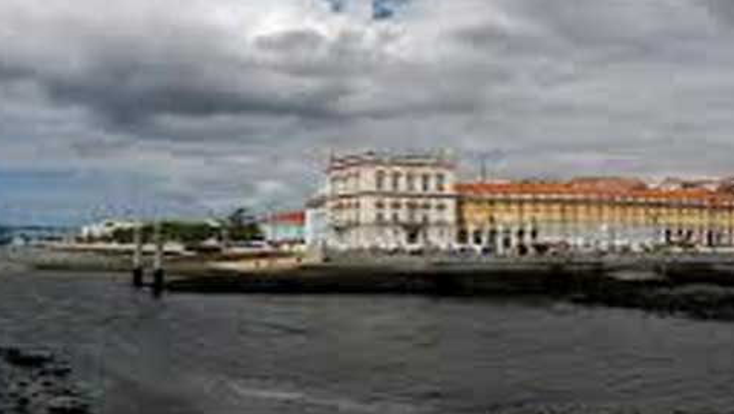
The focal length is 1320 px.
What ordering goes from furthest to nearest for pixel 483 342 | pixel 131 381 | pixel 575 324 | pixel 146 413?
pixel 575 324
pixel 483 342
pixel 131 381
pixel 146 413

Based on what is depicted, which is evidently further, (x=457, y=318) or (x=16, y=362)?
(x=457, y=318)

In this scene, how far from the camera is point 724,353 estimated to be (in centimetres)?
4046

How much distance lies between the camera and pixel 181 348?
42.5 meters

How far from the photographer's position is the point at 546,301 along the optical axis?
74.2 metres

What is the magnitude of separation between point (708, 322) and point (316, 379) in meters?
26.0

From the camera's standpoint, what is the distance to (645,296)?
7184 centimetres

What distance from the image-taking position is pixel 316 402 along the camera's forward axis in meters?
28.8

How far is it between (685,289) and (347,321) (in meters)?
29.7

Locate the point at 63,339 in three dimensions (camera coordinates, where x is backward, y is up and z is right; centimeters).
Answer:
(-4708, -466, -1067)

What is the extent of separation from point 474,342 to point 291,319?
48.1ft

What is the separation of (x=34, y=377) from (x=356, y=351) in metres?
11.0

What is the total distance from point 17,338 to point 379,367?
17.0 m

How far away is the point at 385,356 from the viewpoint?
40.0m

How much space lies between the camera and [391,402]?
28.7m

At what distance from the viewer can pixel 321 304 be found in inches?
2756

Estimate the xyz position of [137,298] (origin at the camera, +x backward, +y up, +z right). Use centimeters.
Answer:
(-7645, -522, -1316)

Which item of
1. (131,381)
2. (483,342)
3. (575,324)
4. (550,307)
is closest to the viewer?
(131,381)

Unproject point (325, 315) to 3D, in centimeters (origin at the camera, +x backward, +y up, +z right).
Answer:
(-6098, -496, -189)

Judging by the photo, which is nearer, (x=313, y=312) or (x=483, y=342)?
(x=483, y=342)

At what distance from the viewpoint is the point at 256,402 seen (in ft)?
94.7

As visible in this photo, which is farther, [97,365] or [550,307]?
[550,307]

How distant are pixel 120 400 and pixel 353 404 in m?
5.21
